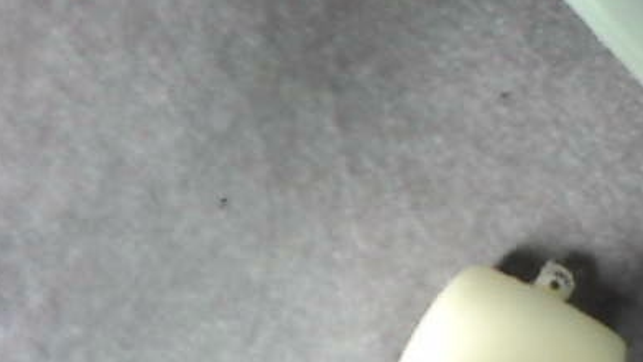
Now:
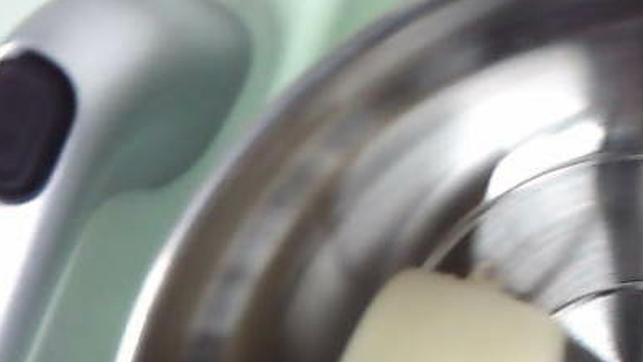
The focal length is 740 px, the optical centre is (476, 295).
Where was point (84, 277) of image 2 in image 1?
out of view
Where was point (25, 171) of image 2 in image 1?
out of view
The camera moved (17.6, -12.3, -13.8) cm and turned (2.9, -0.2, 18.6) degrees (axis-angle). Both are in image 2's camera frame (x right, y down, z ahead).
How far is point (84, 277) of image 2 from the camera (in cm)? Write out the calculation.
Match in image 1: out of view, so can't triangulate
Depth ≈ 14.4 cm
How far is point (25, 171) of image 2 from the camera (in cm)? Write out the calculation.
Match in image 1: out of view, so can't triangulate
Depth ≈ 11.1 cm
